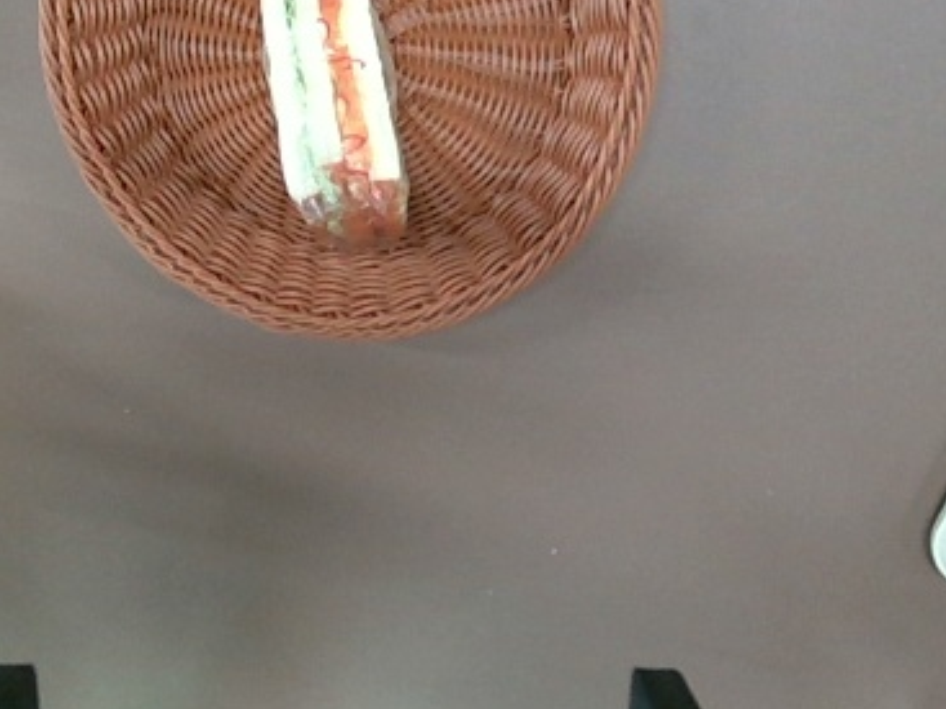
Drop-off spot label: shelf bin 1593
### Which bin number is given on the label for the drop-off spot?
Bin 1593

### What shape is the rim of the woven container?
Rounded, like a circle or oval

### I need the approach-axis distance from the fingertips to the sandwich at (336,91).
That'd be 29.4 cm.

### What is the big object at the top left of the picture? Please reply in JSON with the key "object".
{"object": "woven wicker basket"}

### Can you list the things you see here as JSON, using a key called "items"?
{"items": ["reddish-brown wicker basket", "wrapped sandwich", "grey surface", "white object partly in view at the right edge", "two dark gripper tips at the bottom edge"]}

